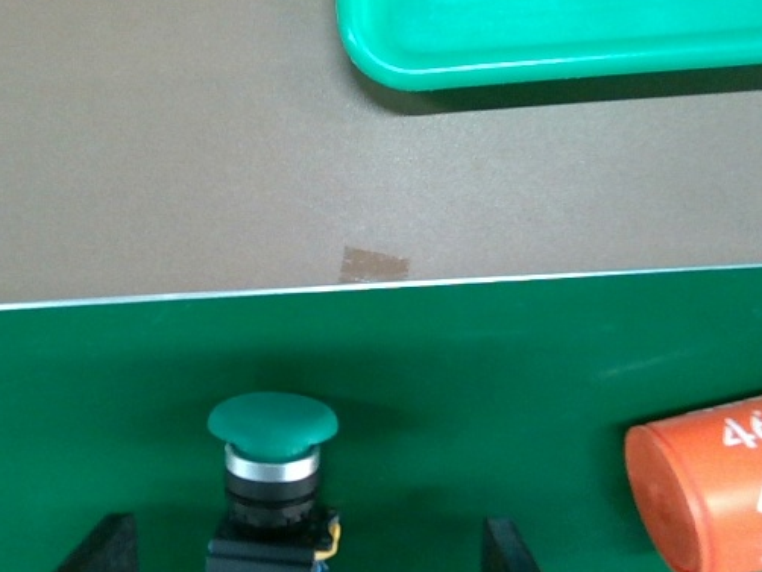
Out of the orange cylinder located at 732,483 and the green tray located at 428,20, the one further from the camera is the green tray.
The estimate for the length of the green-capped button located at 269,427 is 4.0cm.
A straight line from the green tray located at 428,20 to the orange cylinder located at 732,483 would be 20.6cm long.
